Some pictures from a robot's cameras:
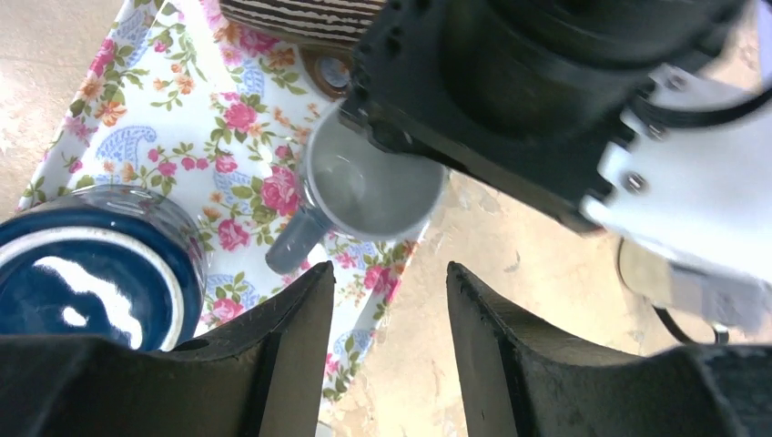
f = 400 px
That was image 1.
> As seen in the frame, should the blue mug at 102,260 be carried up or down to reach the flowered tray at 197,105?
up
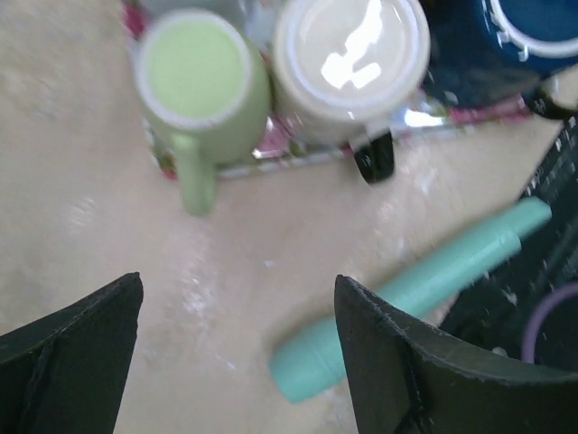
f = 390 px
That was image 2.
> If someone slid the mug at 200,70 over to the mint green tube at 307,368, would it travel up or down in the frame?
down
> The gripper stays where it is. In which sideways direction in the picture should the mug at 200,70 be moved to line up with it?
right
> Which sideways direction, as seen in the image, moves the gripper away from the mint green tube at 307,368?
left
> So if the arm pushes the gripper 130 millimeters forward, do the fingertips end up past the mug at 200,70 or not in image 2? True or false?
true
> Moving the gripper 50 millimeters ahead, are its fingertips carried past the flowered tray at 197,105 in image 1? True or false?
false
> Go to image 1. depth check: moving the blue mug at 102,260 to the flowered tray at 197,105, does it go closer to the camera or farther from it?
farther
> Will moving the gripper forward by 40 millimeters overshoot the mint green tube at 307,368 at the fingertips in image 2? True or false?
true
